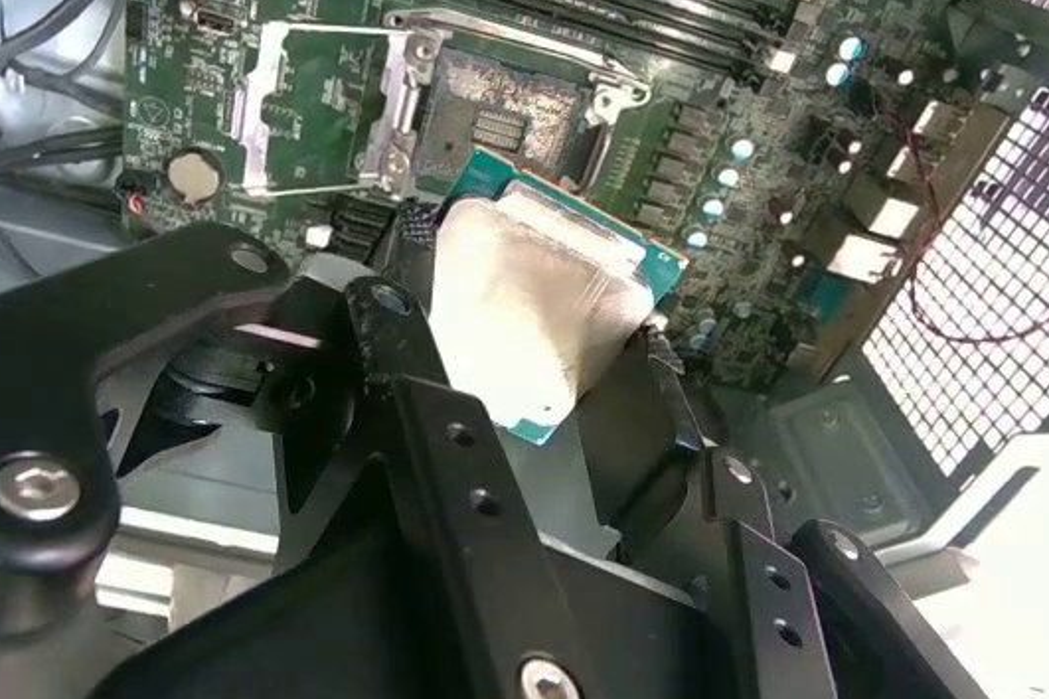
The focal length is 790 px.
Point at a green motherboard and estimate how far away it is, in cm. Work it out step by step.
Position in the image: (686, 50)
Opposite edges: (125, 136), (891, 136)
Apparent size = 891 − 125 = 766 px
Actual size ≈ 29.9 cm
Depth = focal length × actual size / apparent size = 790 × 29.9 / 766 = 30.8 cm
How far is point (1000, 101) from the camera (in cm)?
26.7
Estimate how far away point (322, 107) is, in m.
0.303
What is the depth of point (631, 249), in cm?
14.1
